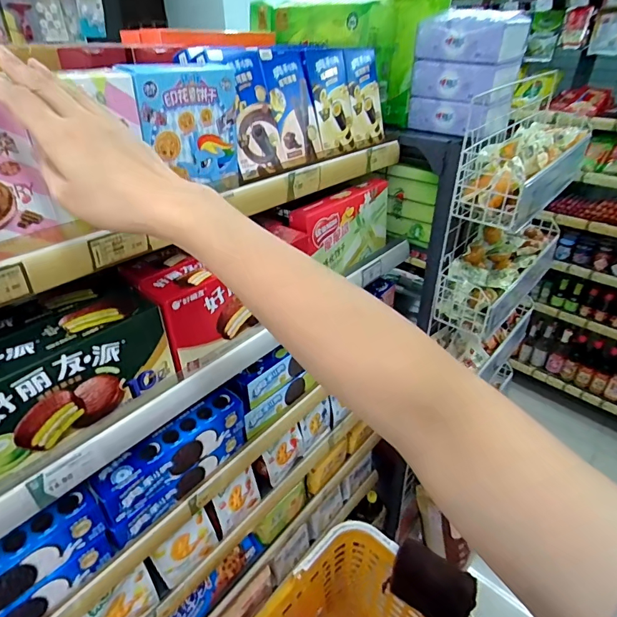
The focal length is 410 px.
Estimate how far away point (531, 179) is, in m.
0.64
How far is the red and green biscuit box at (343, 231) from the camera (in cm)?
70.9
